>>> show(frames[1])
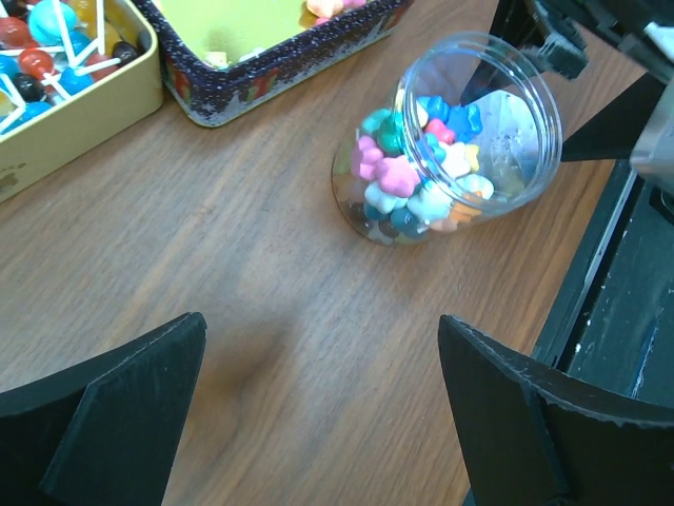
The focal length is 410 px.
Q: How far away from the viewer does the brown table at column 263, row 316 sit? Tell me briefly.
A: 233 millimeters from the camera.
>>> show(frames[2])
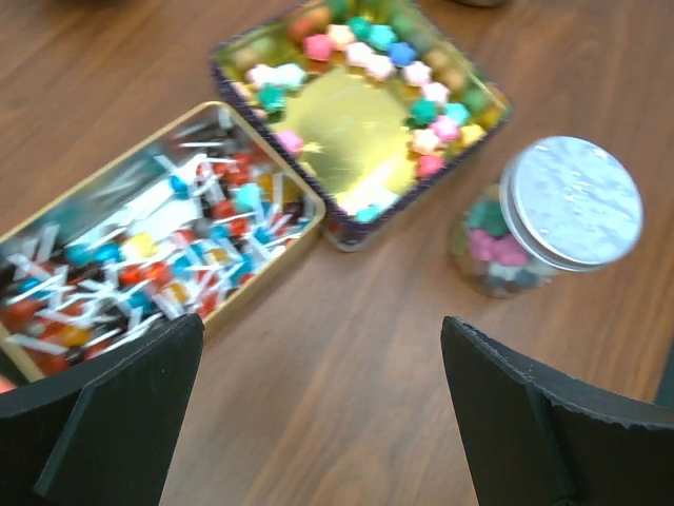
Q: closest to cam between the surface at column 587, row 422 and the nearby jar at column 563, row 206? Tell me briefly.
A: Looks like the surface at column 587, row 422.
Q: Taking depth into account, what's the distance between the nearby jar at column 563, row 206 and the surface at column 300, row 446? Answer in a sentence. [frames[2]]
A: I'd say 226 millimeters.
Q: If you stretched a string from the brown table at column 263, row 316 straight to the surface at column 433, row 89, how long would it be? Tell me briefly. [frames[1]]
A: Just about 150 millimeters.
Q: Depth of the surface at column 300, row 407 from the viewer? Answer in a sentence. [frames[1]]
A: I'd say 233 millimeters.
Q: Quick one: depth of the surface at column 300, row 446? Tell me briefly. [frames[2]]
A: 273 millimeters.
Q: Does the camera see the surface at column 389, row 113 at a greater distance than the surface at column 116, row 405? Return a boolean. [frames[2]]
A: True
